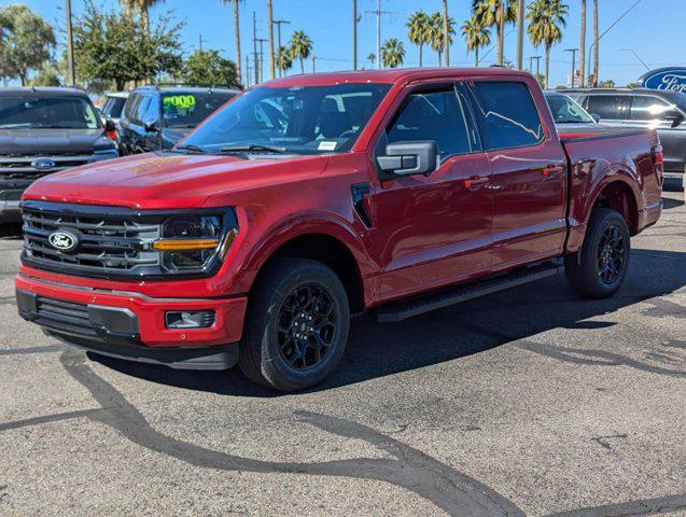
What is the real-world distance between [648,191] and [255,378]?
472 cm

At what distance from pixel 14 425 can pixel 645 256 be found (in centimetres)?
748

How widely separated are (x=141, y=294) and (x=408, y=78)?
7.96ft

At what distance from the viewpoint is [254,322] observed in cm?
464

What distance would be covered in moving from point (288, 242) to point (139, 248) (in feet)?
2.95

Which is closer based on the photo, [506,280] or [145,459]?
[145,459]

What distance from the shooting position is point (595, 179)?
7.03 m

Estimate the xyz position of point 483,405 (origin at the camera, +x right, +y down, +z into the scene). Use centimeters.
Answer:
(81, 85, 478)

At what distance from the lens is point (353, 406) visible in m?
4.76

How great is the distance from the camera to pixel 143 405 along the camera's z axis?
15.5ft

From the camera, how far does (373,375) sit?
536 centimetres

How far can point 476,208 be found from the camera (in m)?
5.86

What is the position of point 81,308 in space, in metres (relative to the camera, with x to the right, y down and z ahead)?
(-1.46, 0.28, 4.63)

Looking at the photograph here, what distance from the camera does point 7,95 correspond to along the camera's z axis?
37.8 ft

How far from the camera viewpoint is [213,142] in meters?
5.87

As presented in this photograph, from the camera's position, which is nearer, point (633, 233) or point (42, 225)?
point (42, 225)

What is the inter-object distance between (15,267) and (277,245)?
521cm

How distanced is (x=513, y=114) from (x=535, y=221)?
2.82ft

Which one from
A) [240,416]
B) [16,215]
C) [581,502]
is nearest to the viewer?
[581,502]

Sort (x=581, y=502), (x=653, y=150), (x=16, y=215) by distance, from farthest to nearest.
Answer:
(x=16, y=215), (x=653, y=150), (x=581, y=502)

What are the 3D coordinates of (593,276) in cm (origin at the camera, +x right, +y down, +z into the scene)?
(219, 16, 724)

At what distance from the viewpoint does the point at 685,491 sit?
12.1 feet

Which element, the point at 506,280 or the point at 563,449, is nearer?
the point at 563,449
